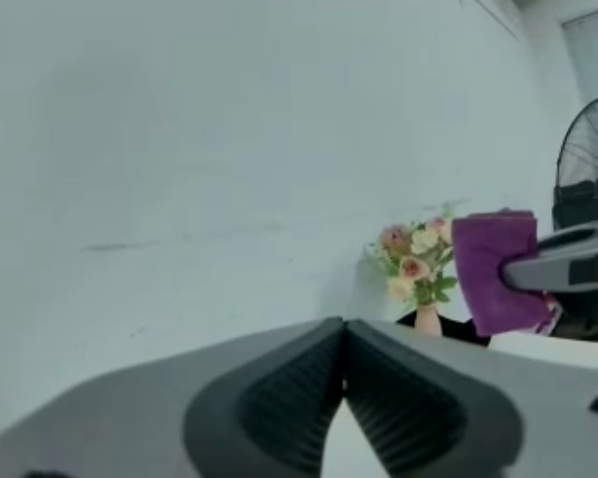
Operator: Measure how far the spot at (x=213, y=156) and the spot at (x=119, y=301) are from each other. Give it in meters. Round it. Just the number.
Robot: 0.27
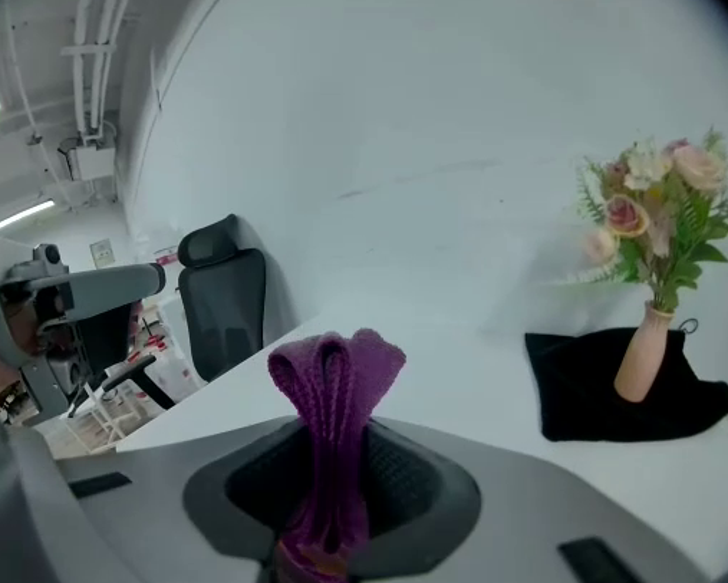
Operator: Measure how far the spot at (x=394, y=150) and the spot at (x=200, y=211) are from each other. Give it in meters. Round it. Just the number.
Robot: 0.99
